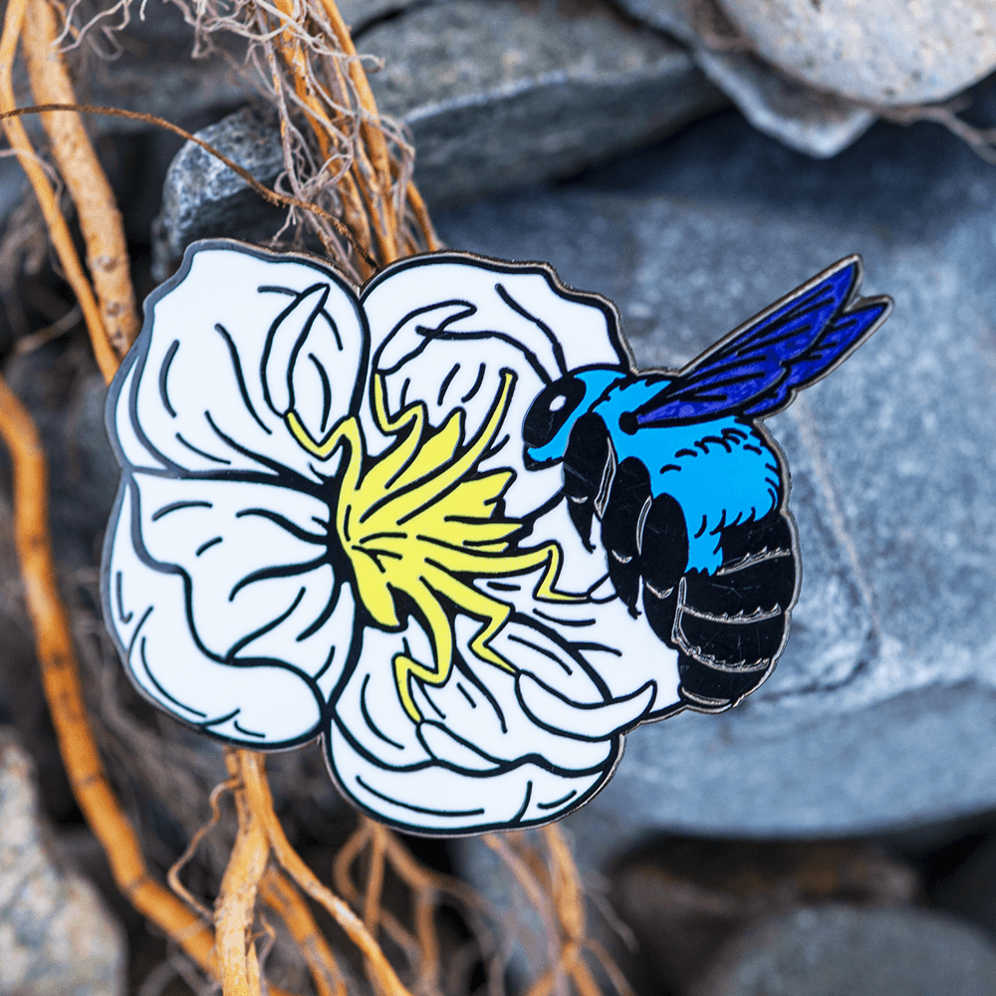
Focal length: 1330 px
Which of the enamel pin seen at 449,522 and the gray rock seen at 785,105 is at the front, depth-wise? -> The enamel pin, by the look of it.
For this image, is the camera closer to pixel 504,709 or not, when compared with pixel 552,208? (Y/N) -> Y
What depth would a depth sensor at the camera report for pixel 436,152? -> The depth is 102mm.
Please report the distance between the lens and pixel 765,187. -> Close to 115mm.
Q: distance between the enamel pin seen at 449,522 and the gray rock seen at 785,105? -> About 47mm apart.
